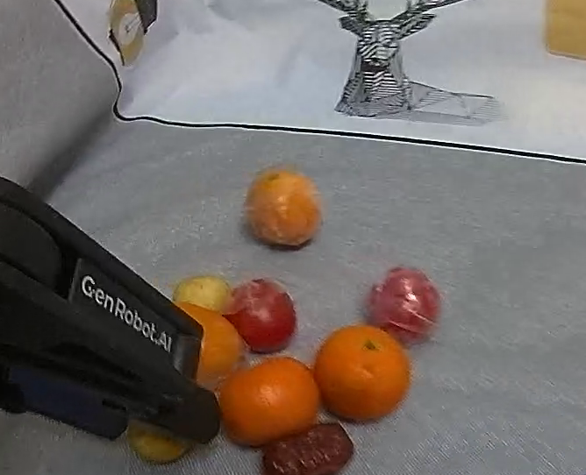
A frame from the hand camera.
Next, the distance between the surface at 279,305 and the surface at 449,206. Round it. The vector from the surface at 279,305 to the surface at 449,206 has a length of 5 in.
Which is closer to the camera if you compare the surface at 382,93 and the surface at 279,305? Between the surface at 382,93 and the surface at 279,305, the lens is nearest to the surface at 279,305.
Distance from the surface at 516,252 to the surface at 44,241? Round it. The direct distance between the surface at 44,241 and the surface at 516,252 works out to 10 in.
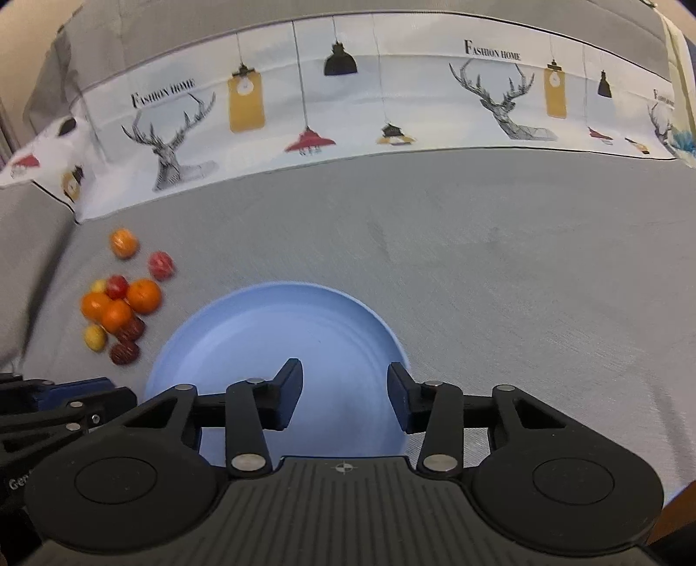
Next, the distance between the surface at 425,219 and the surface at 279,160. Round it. The vector from the surface at 425,219 to the surface at 279,160 has a length of 10 in.
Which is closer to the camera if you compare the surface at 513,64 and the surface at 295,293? Between the surface at 513,64 and the surface at 295,293, the lens is nearest to the surface at 295,293.
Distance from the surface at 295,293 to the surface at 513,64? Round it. The direct distance between the surface at 513,64 and the surface at 295,293 works out to 24 in.
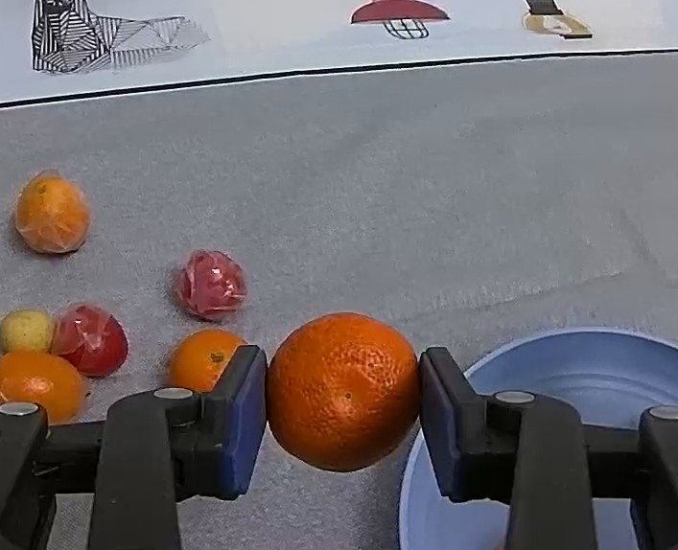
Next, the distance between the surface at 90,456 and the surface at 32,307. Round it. The vector from the surface at 90,456 to the surface at 32,307 has a length of 10 in.
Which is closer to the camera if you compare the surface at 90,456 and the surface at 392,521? Between the surface at 90,456 and the surface at 392,521, the lens is nearest to the surface at 90,456.
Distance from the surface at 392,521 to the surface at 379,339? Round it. The direct distance between the surface at 379,339 and the surface at 392,521 works out to 6 in.
